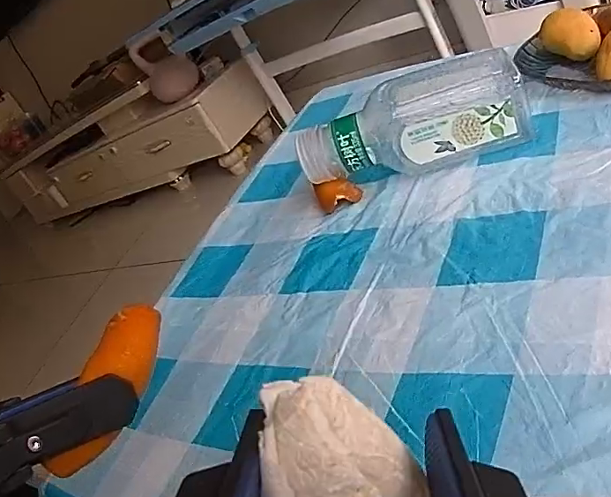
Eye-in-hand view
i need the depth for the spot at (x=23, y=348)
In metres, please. approximately 1.777 metres
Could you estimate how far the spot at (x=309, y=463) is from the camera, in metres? approximately 0.102 metres
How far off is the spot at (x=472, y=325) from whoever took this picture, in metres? approximately 0.248 metres
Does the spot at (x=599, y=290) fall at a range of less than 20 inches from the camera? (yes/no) yes
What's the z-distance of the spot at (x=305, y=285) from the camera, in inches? approximately 13.5 inches
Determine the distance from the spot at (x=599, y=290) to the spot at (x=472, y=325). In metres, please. approximately 0.064 metres
